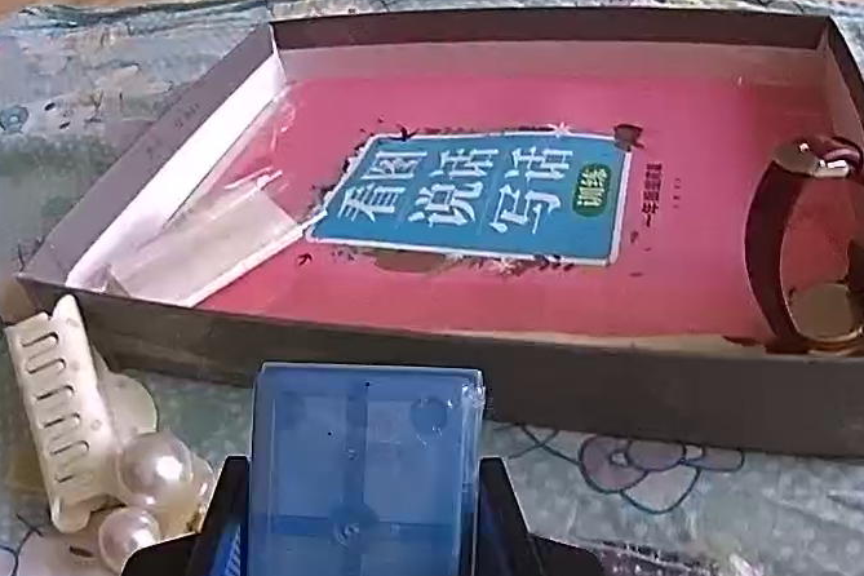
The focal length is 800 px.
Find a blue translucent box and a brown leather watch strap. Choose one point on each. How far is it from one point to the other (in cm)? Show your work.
Blue translucent box: at (366, 455), depth ≈ 9.8 cm
Brown leather watch strap: at (824, 158), depth ≈ 17.8 cm
Gap in the image plane ≈ 13.1 cm
Depth gap = 17.8 - 9.8 = 8.0 cm
Straight-line distance = sqrt(gap in the image plane^2 + depth gap^2) = sqrt(13.1^2 + 8.0^2) = 15.3 cm
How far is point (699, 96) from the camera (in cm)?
34.3
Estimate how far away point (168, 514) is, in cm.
21.5
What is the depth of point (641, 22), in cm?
35.3
